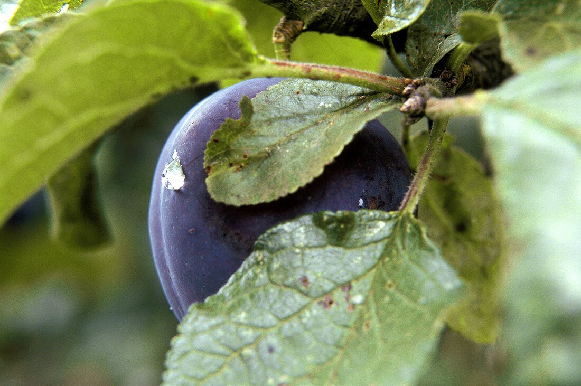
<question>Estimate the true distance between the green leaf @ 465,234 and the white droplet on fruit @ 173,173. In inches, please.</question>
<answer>2.3 inches</answer>
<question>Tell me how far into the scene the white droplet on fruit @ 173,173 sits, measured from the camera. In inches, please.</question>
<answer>5.4 inches</answer>
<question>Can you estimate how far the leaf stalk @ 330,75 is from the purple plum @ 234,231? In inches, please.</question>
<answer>1.0 inches</answer>
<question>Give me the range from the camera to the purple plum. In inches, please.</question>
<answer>5.1 inches</answer>
